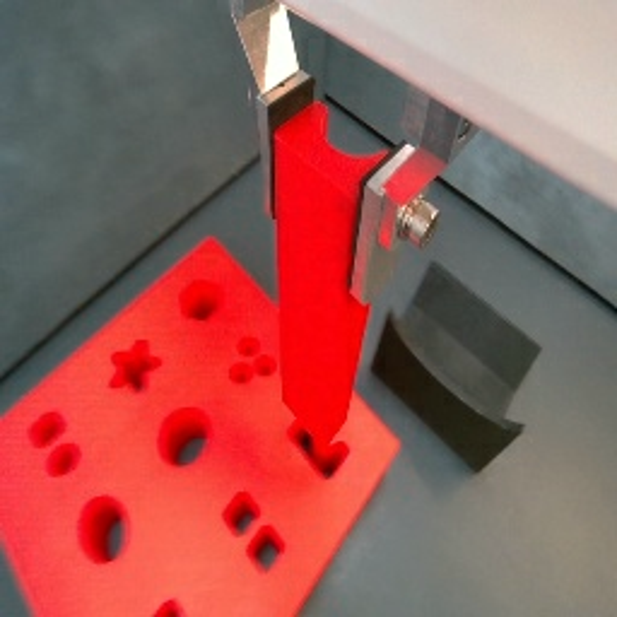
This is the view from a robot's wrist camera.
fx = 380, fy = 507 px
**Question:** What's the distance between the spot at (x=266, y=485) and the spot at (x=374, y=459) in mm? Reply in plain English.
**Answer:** Roughly 81 mm in a straight line.

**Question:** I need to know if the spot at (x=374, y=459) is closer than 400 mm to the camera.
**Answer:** yes

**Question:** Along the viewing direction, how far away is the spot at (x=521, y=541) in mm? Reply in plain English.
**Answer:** Its depth is about 304 mm.

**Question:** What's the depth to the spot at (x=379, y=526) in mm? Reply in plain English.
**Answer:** Maybe 304 mm.

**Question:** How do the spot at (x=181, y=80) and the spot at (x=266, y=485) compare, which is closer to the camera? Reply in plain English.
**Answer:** The spot at (x=266, y=485) is nearer the lens.

